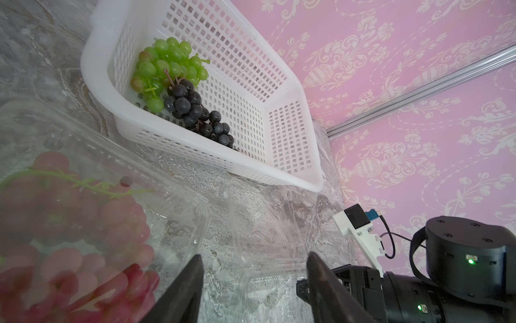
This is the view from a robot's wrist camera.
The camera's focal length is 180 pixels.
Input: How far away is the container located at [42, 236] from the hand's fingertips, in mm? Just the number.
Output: 149
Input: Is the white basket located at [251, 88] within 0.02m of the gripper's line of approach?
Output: no
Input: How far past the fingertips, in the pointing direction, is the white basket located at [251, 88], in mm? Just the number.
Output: 377
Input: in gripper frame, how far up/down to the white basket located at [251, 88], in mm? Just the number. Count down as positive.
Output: -36
